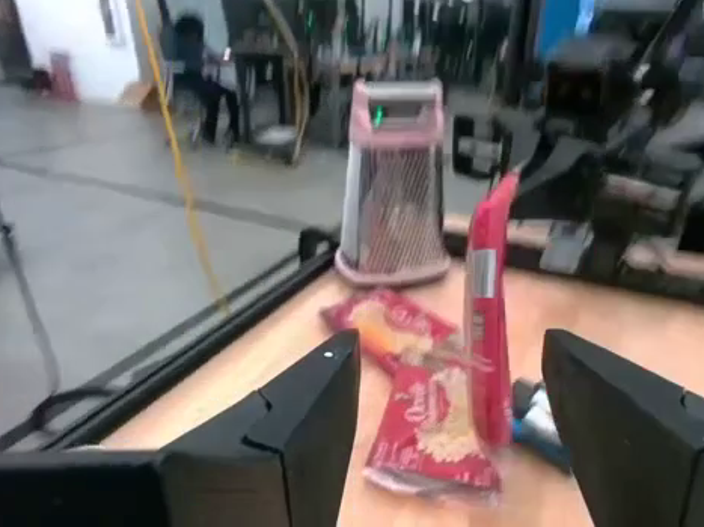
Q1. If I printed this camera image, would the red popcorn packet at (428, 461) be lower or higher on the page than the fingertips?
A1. Lower.

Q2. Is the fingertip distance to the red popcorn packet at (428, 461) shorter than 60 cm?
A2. Yes.

